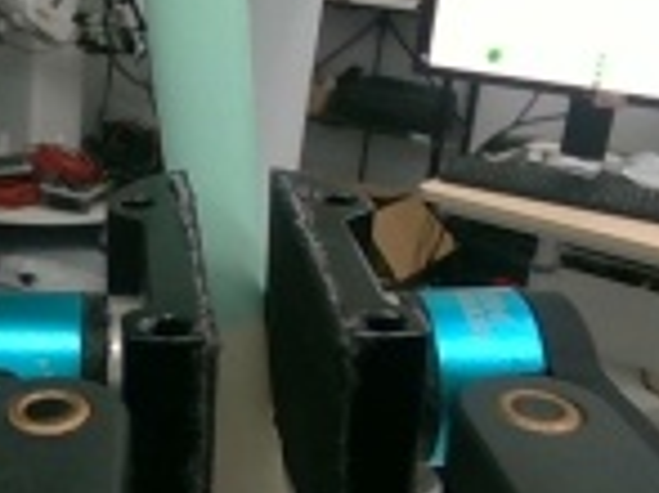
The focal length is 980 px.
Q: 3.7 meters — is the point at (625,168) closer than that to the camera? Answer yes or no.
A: Yes.
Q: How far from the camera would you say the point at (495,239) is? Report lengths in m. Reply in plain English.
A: Depth: 3.00 meters.
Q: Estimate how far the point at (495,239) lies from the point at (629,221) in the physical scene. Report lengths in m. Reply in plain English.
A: About 1.39 meters, straight-line.
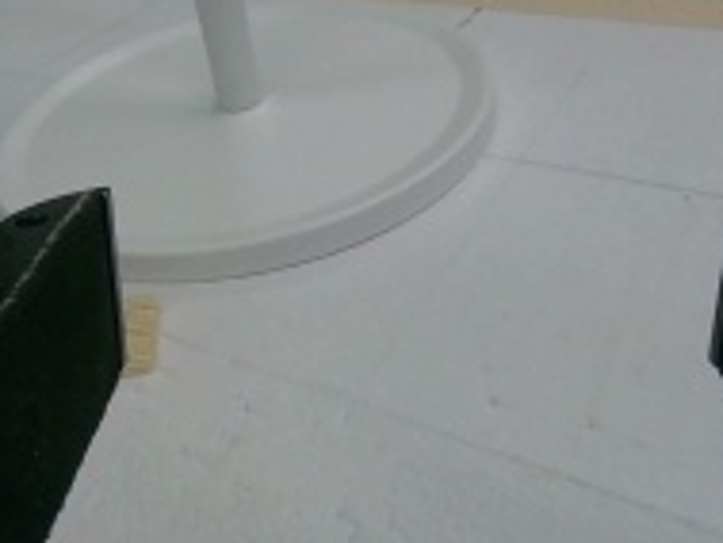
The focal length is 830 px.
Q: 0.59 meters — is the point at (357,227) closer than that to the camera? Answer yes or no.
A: Yes.
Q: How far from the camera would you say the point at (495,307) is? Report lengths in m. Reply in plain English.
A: Depth: 0.24 meters.
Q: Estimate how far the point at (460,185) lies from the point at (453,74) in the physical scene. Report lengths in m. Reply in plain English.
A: About 0.07 meters, straight-line.
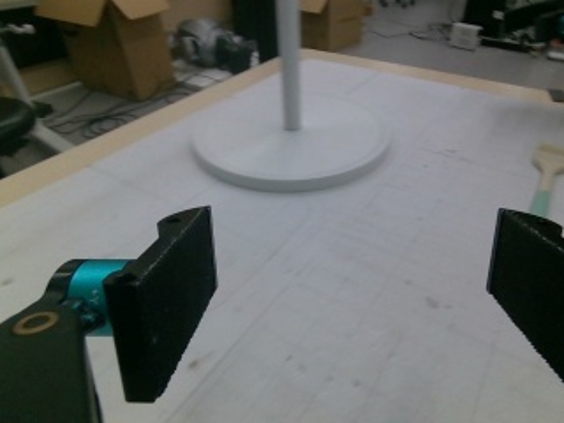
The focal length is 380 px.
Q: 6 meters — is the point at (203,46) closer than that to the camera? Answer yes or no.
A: Yes.
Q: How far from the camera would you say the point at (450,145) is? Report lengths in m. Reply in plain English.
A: Depth: 0.39 meters.
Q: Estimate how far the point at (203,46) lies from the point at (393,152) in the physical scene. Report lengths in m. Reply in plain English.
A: About 2.35 meters, straight-line.
